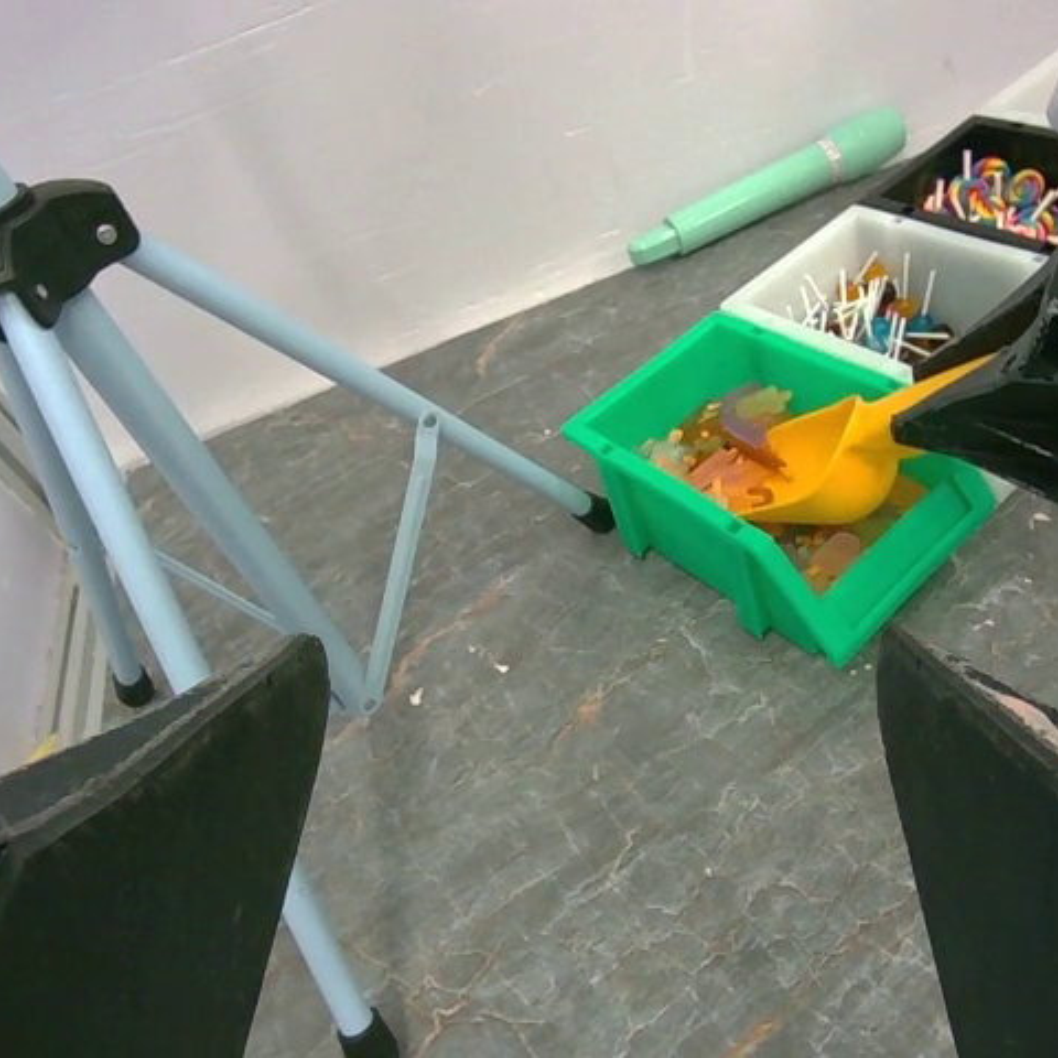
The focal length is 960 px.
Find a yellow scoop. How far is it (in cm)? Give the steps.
Position in the image: (838, 450)
Endpoints: (850, 397), (888, 493)
Span in pixels = √((888 − 850)² + (493 − 397)²) = 103 px
Real span ≈ 4.8 cm
Depth = focal length × real span ÷ span in pixels = 960 × 4.8 ÷ 103 = 44.7 cm
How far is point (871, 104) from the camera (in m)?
0.742
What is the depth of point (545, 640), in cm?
50.4
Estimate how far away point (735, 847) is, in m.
0.401
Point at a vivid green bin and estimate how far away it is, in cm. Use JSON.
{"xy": [728, 353], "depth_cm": 53.1}
